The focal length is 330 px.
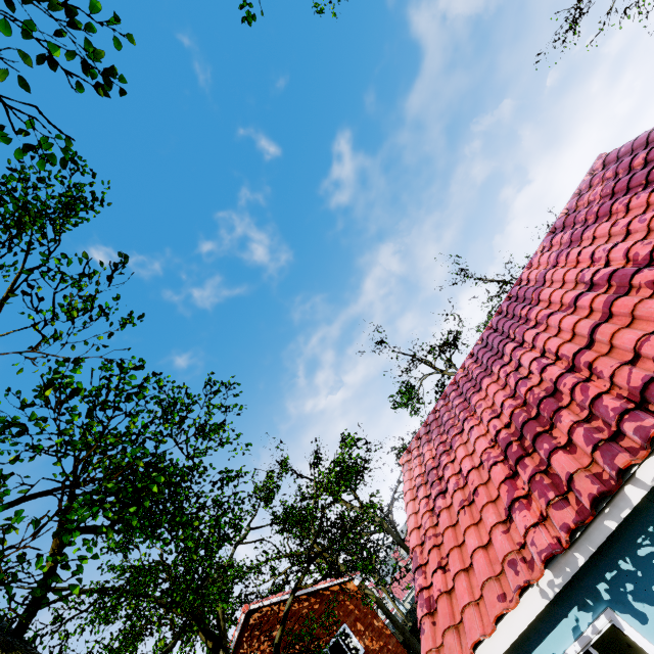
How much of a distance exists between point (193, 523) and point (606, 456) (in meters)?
8.25

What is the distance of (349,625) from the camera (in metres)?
16.9

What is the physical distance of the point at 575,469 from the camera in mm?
4438

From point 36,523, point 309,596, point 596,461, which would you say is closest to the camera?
point 36,523

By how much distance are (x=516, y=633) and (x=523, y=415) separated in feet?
10.4

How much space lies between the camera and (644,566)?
4172 mm

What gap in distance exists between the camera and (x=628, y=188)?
6.73 metres

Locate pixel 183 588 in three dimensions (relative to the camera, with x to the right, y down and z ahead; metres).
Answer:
(-4.85, 8.81, 11.04)

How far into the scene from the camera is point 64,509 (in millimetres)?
4184

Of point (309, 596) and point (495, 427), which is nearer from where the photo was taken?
point (495, 427)

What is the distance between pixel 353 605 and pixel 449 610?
15842mm

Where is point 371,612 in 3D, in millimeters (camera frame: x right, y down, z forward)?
(2339, 15026, 17203)

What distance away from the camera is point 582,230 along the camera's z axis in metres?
7.36

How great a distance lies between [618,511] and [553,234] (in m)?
7.35

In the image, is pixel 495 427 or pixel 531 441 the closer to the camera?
pixel 531 441

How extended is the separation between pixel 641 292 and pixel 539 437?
2749 millimetres

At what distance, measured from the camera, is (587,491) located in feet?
13.5

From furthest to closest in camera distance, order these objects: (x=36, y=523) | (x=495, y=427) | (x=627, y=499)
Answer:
(x=495, y=427), (x=627, y=499), (x=36, y=523)

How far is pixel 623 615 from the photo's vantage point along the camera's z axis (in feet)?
13.9

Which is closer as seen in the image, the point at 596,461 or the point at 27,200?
the point at 596,461

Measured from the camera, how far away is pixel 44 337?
6.61 meters

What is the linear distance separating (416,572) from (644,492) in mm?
4661

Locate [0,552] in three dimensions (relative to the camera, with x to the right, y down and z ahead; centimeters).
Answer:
(-330, 228, 330)
